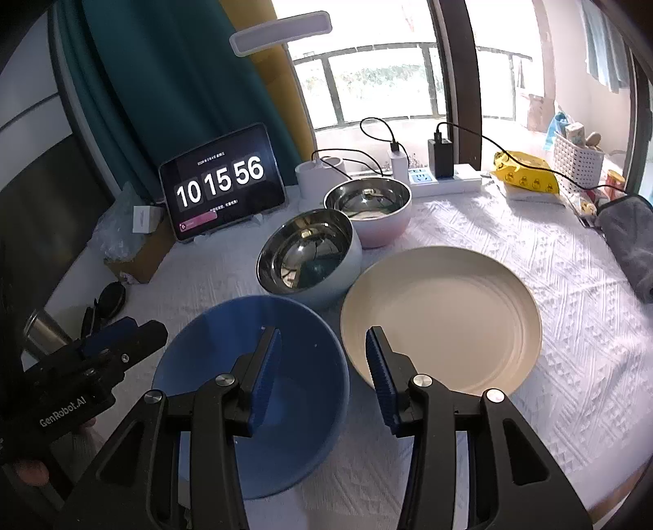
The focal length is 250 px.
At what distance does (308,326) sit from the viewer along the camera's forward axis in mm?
187

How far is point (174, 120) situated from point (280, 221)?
1.072ft

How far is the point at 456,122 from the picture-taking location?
16.96 inches

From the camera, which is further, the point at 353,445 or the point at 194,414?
the point at 353,445

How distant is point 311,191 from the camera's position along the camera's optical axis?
1.426ft

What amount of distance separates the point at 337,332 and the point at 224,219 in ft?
1.07

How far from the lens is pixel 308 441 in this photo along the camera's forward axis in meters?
0.17

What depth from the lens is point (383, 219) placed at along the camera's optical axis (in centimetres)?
27.4

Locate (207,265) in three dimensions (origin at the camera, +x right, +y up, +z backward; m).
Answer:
(-0.195, 0.005, -0.398)

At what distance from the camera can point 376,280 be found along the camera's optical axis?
0.857ft

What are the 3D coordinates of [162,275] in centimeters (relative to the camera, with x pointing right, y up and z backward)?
(-30.8, -1.3, -41.3)

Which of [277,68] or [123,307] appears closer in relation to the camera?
[277,68]

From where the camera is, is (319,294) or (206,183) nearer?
(319,294)

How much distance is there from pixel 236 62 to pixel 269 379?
46.2 centimetres

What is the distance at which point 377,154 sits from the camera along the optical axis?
1.71 m

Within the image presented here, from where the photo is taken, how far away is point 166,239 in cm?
45.5

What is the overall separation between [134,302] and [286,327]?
0.37m

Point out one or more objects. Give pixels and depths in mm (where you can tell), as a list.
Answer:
- yellow packet (527,175): 293 mm
- grey cloth (629,237)
- power strip (445,184): 376 mm
- pink steel bowl (367,204): 341 mm
- cream plate (445,318): 224 mm
- tablet clock (223,182): 435 mm
